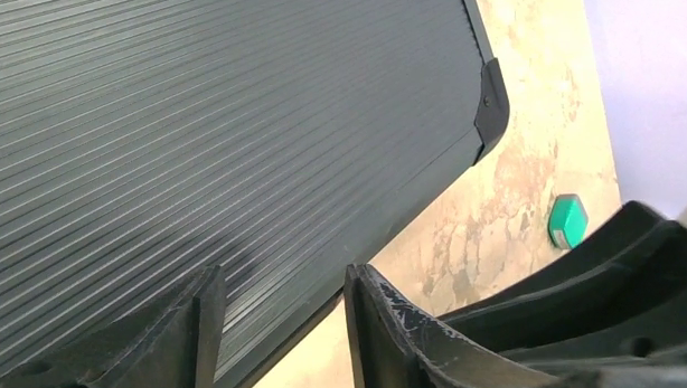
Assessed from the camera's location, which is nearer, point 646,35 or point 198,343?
point 198,343

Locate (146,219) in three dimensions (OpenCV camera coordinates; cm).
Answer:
(-5.8, 0.7, 13.6)

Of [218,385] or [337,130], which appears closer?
[218,385]

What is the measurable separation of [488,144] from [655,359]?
0.133 metres

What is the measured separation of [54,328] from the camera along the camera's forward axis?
0.384ft

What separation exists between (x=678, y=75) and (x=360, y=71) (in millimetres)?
613

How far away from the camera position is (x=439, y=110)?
242 mm

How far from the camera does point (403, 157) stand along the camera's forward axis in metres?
0.220

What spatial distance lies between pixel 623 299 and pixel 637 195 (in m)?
0.589

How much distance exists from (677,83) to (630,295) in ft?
1.826

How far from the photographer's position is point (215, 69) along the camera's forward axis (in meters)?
0.156

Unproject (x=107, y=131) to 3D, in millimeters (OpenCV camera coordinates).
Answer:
(-66, -18, 131)

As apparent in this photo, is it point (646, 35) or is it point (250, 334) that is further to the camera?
point (646, 35)

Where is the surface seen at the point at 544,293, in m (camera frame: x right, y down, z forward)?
(0.086, 0.043, 0.212)

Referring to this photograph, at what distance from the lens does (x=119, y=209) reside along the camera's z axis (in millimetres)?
131

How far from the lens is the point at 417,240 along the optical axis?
1.247ft

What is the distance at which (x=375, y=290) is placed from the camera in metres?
0.118

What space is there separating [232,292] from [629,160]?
714 millimetres

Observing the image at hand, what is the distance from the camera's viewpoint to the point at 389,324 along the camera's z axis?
0.095 m

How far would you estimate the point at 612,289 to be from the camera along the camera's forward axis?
21.4 cm

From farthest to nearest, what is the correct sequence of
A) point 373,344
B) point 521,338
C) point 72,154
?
point 521,338
point 72,154
point 373,344

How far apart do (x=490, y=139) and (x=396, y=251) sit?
12.3cm

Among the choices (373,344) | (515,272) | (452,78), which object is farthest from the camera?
(515,272)
